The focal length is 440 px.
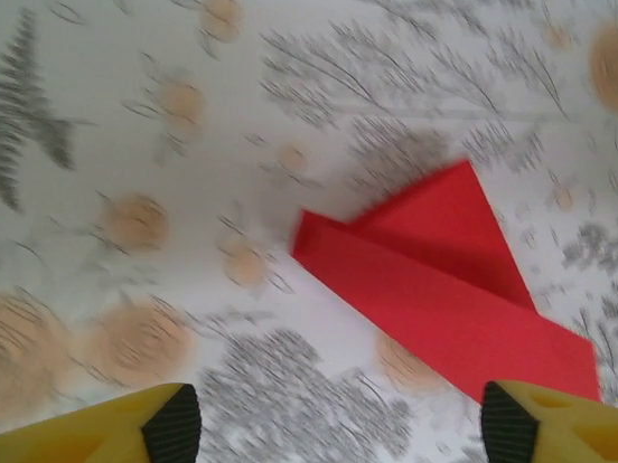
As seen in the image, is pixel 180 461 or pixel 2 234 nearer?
pixel 180 461

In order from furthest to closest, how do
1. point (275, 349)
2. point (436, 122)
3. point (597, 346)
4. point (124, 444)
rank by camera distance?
point (597, 346) → point (436, 122) → point (275, 349) → point (124, 444)

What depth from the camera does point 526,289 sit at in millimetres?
188

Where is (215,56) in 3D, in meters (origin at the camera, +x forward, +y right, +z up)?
(0.155, -0.033, 0.061)

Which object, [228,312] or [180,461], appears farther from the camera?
[228,312]

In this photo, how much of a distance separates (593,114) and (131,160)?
21.0 centimetres

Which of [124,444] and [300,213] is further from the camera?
[300,213]

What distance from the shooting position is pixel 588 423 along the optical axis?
0.217 ft

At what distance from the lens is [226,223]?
154mm

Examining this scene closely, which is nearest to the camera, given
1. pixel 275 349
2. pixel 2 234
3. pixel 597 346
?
pixel 2 234

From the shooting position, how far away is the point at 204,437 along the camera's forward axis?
0.488 ft

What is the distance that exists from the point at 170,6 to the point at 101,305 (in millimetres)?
103

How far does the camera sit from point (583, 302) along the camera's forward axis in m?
0.201

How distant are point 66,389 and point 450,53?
0.625ft

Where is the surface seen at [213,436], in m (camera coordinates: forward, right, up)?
(0.150, -0.033, -0.071)

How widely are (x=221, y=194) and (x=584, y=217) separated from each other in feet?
0.561

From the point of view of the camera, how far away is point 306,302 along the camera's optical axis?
0.161 metres

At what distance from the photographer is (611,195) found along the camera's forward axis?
8.22 inches

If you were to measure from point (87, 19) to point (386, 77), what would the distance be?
0.107 m

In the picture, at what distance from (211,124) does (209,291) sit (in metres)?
0.058

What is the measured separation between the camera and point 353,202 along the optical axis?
6.62 inches

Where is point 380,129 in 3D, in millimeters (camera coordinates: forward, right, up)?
(172, 28, 41)

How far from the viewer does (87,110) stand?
143 mm
